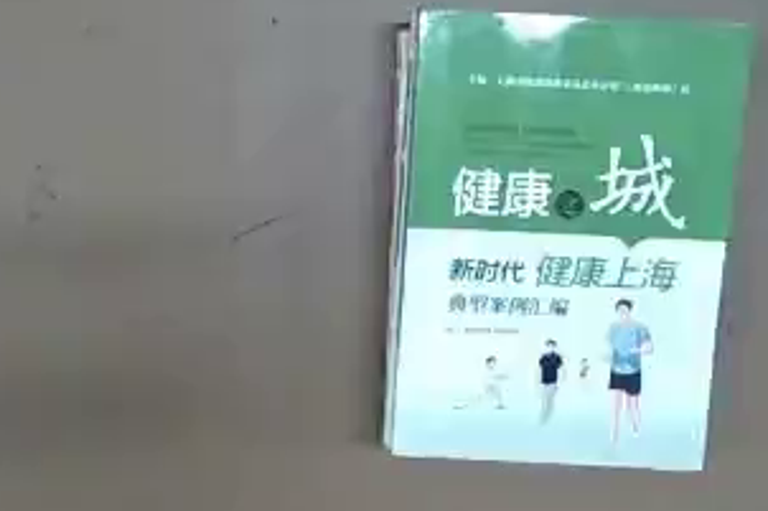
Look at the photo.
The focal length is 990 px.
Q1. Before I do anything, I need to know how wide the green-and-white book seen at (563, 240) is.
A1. Around 7.1in.

